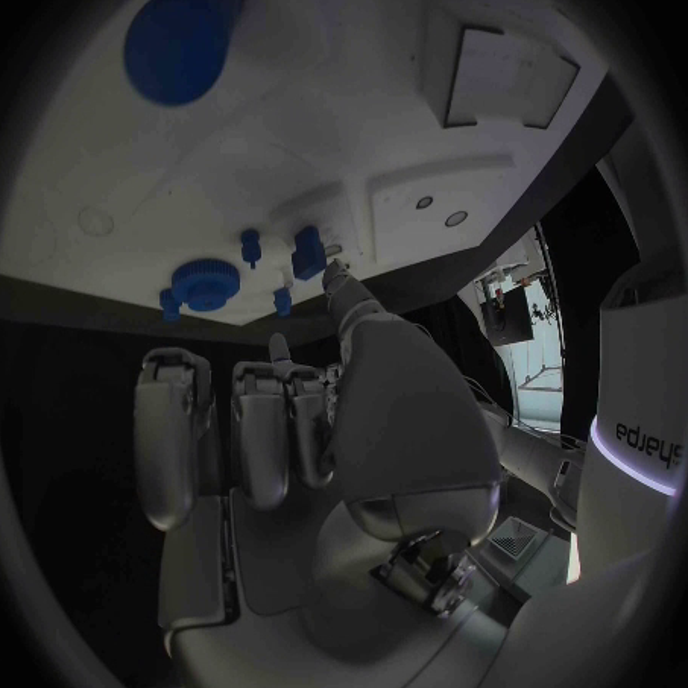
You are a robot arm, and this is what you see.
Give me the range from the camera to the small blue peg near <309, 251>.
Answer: 5.1 inches
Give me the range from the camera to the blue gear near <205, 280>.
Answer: 5.4 inches
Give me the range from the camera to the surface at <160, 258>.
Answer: 4.2 inches
